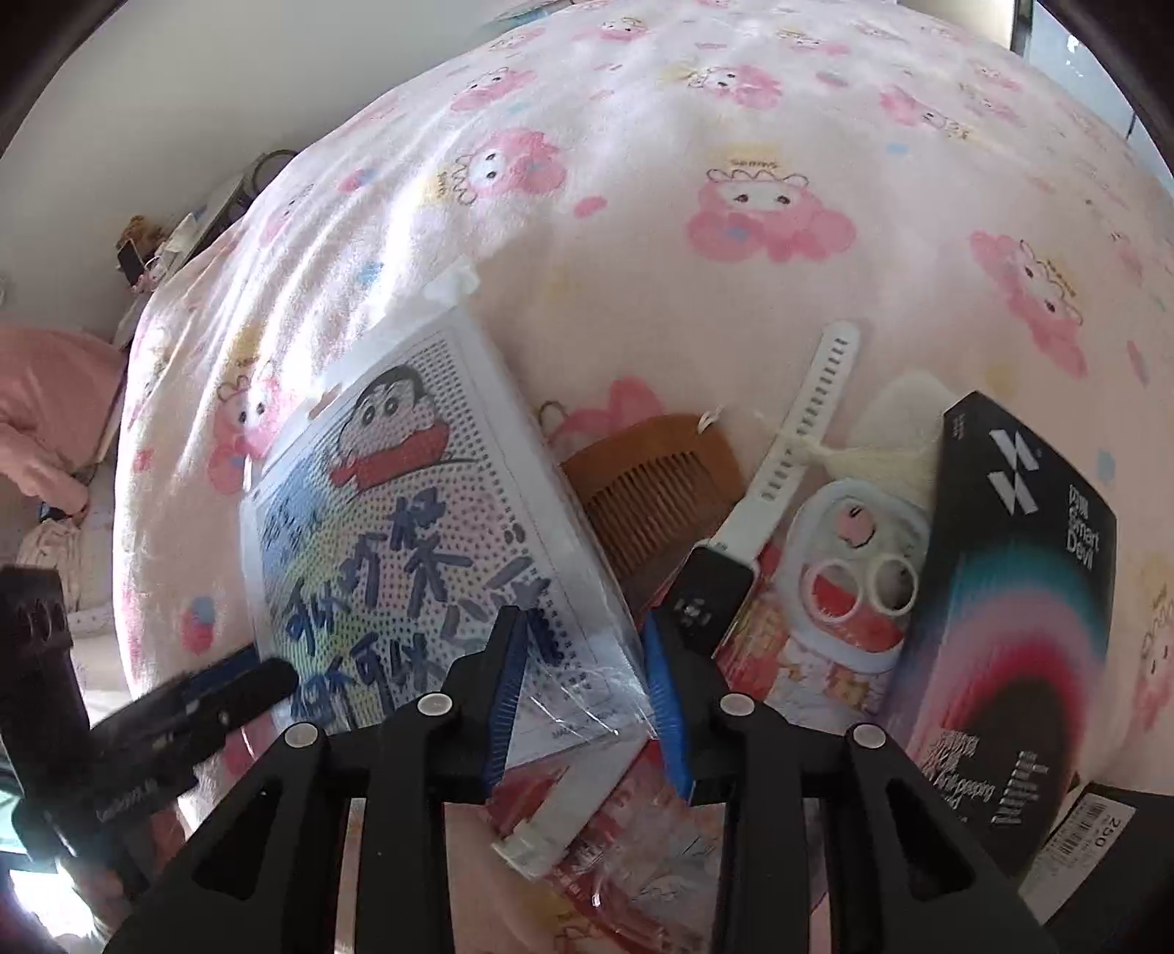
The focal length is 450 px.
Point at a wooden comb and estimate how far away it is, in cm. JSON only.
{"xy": [658, 485], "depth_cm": 15.5}
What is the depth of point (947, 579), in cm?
8.9
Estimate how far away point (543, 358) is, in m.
0.182
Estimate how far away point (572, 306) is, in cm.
18.3
